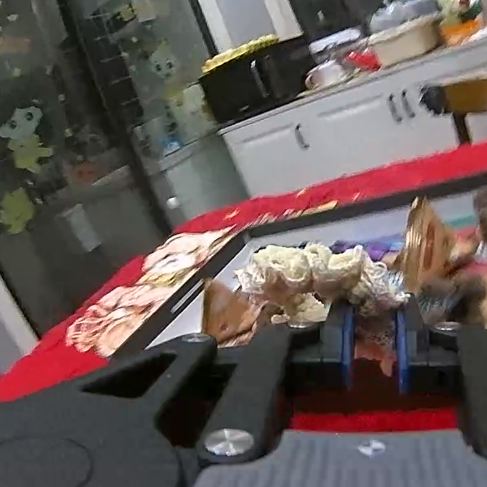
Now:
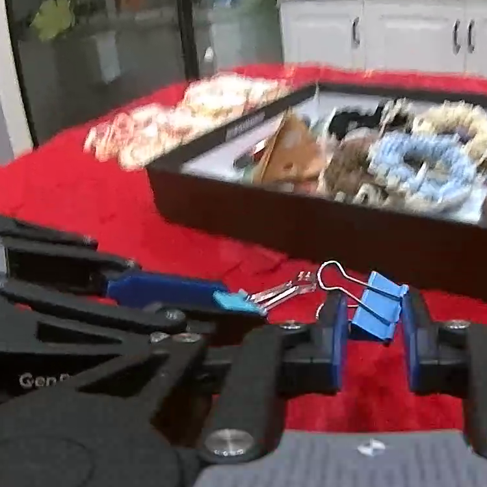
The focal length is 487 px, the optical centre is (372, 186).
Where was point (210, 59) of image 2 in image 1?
[175, 205]
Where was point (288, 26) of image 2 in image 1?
[238, 151]
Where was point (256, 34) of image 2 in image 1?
[211, 168]
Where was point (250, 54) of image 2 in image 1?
[211, 188]
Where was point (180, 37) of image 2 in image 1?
[141, 194]
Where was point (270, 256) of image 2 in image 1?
hidden
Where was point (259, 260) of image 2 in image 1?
hidden
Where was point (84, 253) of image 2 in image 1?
hidden
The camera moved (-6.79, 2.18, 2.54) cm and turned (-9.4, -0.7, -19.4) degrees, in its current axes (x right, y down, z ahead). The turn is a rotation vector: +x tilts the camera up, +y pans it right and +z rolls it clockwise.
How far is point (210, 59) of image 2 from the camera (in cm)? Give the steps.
Same point in image 1: (175, 205)
Lens distortion: too large to triangulate
Depth ≈ 203.7 cm
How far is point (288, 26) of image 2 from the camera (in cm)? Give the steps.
Same point in image 1: (238, 151)
Lens distortion: too large to triangulate
Depth ≈ 214.8 cm
